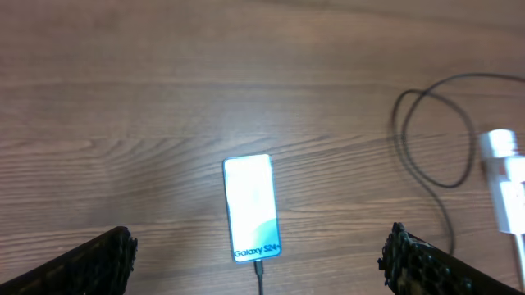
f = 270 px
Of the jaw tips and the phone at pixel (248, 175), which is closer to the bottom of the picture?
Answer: the jaw tips
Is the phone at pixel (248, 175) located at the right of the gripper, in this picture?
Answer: no
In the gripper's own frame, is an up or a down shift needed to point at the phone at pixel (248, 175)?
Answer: down
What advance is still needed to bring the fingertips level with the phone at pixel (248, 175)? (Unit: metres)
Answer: 0.285m
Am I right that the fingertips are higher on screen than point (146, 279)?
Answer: yes
